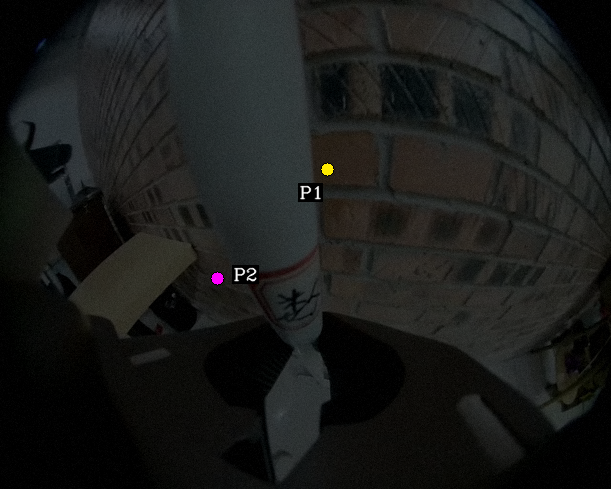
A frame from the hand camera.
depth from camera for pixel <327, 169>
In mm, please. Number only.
129
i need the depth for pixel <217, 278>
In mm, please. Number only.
367
